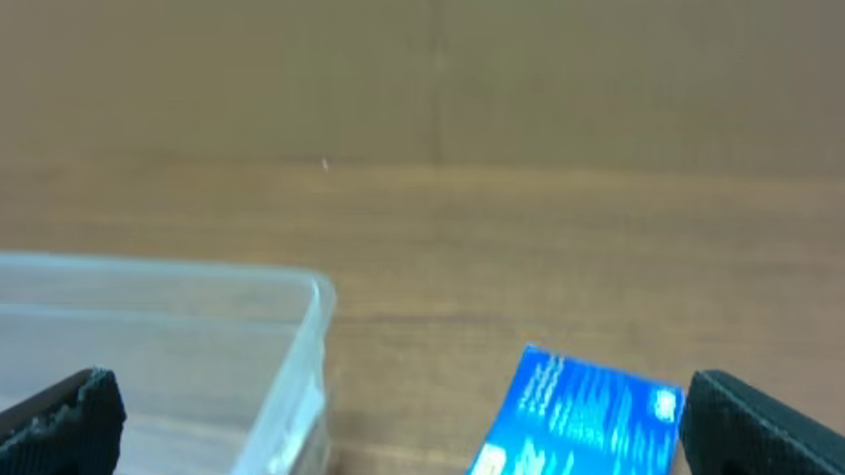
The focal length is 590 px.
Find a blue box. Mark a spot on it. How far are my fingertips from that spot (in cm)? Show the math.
Where the fingertips would meet: pixel (392, 403), depth: about 9.5 cm
Blue box: pixel (574, 459), depth: about 26.3 cm
Forward = object depth - fingertip depth = 26.3 - 9.5 = 16.8 cm
Right of the fingertips: about 8.1 cm
Down from the fingertips: about 8.8 cm
Total distance = sqrt(forward^2 + right^2 + down^2) = sqrt(16.8^2 + 8.1^2 + 8.8^2) = 20.6 cm
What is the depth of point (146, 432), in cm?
32.9
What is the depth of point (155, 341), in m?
0.320
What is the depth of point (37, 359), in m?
0.345
